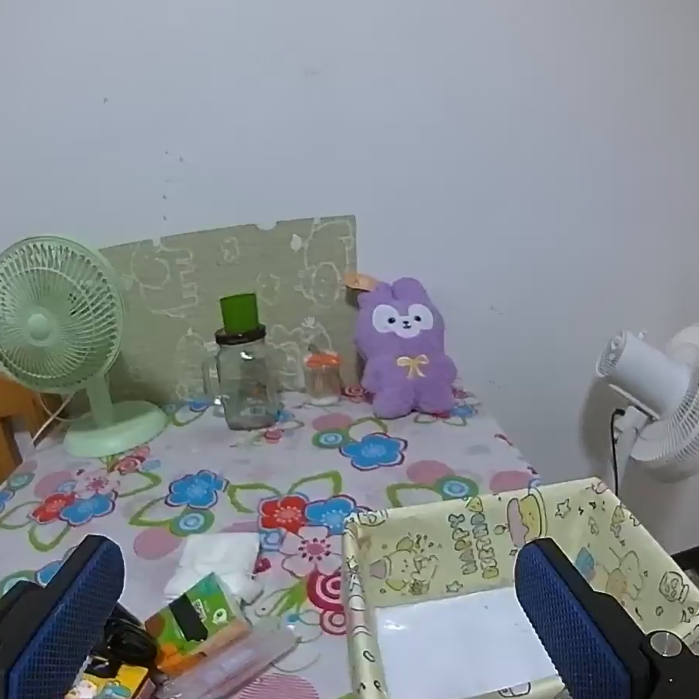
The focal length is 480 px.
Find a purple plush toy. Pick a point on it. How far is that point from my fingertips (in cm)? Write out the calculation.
Where the fingertips would meet: at (322, 537), depth ≈ 12.9 cm
Purple plush toy: at (401, 332), depth ≈ 66.4 cm
Ahead = object depth - fingertip depth = 66.4 - 12.9 = 53.5 cm
Right of the fingertips ≈ 11.7 cm
Down from the fingertips ≈ -14.2 cm
Distance = sqrt(ahead^2 + right^2 + down^2) = sqrt(53.5^2 + 11.7^2 + (-14.2)^2) = 56.6 cm
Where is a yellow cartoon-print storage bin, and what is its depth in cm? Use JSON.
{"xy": [452, 547], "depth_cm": 31.1}
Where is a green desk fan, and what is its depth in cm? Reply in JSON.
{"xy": [51, 294], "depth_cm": 50.5}
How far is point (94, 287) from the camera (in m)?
0.523
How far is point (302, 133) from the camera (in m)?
0.647
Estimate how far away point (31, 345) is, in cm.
52.0
